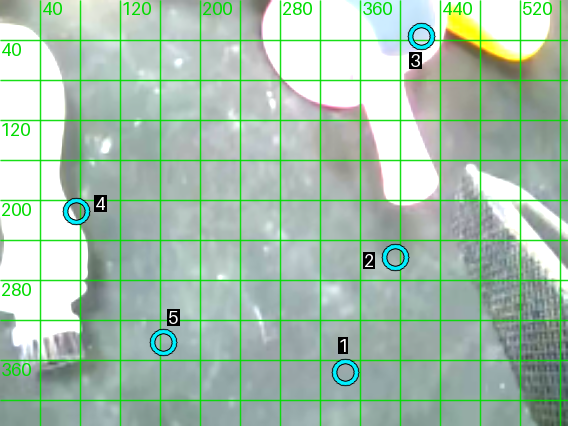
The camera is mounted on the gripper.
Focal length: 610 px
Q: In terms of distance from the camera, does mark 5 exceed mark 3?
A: no
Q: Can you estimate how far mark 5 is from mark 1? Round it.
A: 0.09m
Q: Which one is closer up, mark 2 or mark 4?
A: mark 4
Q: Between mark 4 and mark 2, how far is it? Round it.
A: 0.17m
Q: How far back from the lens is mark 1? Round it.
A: 0.31m
